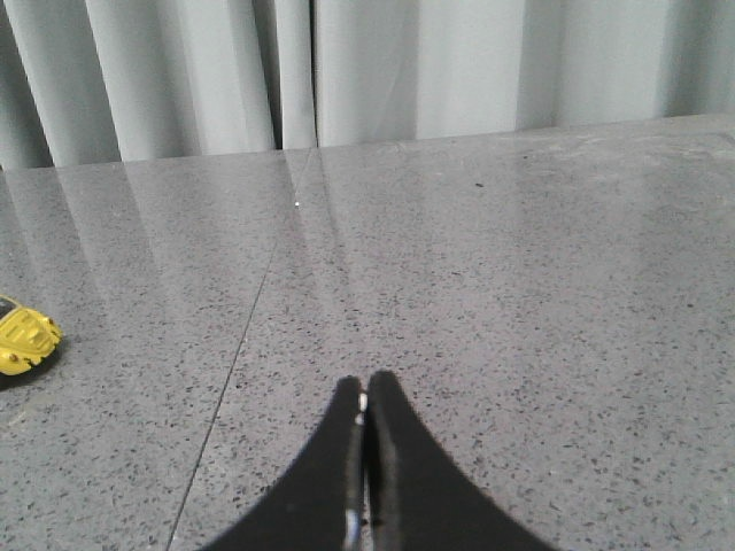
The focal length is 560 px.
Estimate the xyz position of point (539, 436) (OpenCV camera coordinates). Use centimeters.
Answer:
(6.9, 6.8, 22.3)

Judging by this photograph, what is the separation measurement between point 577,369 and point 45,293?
330mm

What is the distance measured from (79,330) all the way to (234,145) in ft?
1.31

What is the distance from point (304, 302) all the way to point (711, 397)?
208 millimetres

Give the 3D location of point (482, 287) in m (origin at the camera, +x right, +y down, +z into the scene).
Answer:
(0.071, 0.015, 0.336)

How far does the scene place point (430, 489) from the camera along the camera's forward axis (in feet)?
0.24

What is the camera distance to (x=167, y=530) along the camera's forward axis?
197 mm

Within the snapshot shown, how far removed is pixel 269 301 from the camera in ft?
1.12

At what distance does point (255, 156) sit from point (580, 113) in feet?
1.28

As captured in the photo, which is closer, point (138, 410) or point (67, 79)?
point (138, 410)

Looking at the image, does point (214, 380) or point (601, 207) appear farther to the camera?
point (601, 207)

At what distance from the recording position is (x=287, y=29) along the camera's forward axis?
62.6cm

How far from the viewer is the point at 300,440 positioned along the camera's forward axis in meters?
0.23

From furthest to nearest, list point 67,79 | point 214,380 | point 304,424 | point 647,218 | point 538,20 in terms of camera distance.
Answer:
point 67,79, point 538,20, point 647,218, point 214,380, point 304,424

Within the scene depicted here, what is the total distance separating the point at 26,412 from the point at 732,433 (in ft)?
0.98

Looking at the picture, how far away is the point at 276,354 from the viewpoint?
0.948 ft

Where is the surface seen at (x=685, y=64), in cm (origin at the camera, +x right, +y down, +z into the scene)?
(37.3, -22.9, 66.3)

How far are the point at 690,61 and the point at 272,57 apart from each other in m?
0.49

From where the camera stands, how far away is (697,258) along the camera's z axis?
347 mm

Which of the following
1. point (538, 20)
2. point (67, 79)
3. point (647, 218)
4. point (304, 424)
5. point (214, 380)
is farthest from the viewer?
point (67, 79)

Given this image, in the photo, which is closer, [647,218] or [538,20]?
[647,218]

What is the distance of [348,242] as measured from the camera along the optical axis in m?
0.41

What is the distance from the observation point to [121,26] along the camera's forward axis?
63.9 centimetres
